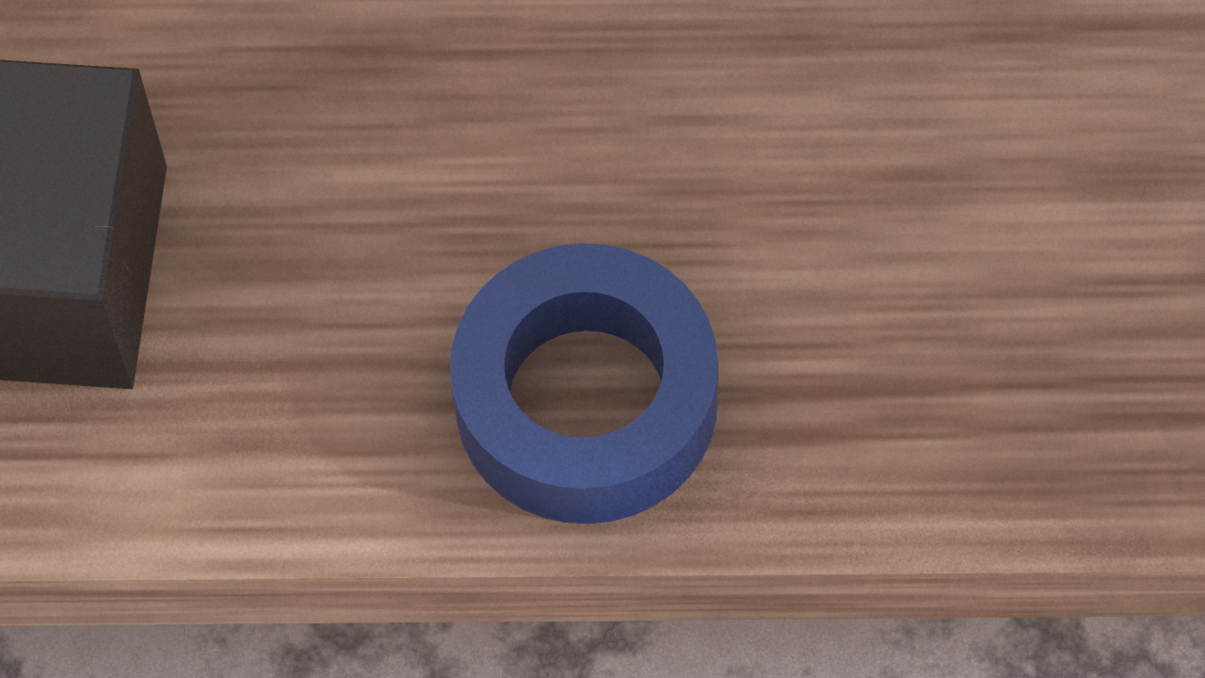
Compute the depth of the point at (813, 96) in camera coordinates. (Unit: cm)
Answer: 78.0 centimetres.
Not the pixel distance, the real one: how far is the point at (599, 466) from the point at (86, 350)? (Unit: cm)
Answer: 10.7 centimetres.
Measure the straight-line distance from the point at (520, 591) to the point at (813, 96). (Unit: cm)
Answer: 12.5 centimetres.
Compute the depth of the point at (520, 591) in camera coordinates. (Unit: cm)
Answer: 74.6 centimetres.
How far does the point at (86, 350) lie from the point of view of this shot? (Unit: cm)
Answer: 73.9 centimetres.
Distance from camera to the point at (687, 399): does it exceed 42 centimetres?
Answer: Yes.
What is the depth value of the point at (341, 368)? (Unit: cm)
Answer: 75.7 centimetres.
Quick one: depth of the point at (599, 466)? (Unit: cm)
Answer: 72.6 centimetres.
